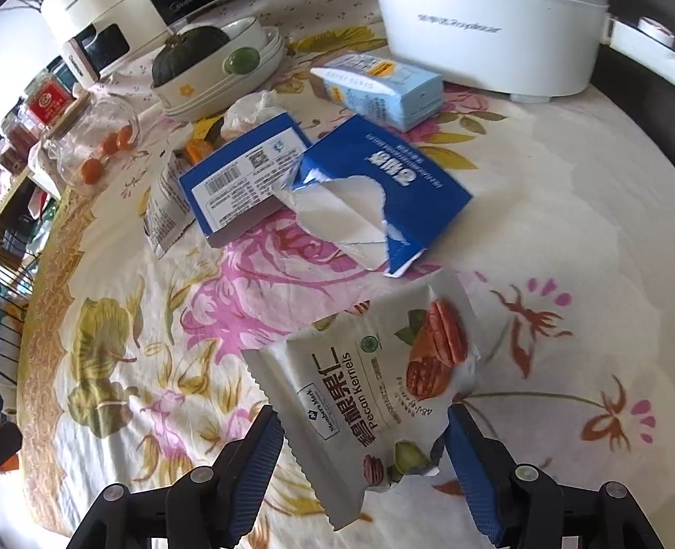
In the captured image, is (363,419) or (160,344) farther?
(160,344)

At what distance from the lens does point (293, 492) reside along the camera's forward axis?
129 millimetres

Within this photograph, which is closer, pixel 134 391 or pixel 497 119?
pixel 134 391

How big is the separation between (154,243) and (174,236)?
0.75 inches

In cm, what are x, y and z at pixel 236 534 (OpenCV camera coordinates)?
(-2.6, 6.0, 5.7)

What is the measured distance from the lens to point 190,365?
0.607 feet

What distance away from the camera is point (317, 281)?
0.600 ft

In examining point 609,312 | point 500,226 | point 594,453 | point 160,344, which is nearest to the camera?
point 594,453

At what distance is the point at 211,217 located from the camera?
197 mm

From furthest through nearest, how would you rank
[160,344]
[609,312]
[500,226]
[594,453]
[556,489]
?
1. [160,344]
2. [500,226]
3. [609,312]
4. [594,453]
5. [556,489]

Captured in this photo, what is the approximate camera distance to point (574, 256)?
14.9 cm

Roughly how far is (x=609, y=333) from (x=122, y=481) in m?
0.32

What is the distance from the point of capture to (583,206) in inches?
6.39

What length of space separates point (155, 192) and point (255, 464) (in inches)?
9.48

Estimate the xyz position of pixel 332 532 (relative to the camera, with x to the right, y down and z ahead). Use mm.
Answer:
(-5, 117, 115)

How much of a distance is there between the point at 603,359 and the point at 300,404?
14.7 cm

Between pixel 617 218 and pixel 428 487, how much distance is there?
20.0 cm

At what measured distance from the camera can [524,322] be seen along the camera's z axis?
14.0 centimetres

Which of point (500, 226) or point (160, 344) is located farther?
point (160, 344)

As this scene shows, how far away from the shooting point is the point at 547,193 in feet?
0.57

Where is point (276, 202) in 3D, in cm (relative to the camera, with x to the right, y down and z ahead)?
(-4.0, -4.8, 20.7)

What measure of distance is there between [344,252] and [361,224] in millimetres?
21

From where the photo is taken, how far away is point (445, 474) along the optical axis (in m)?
0.12
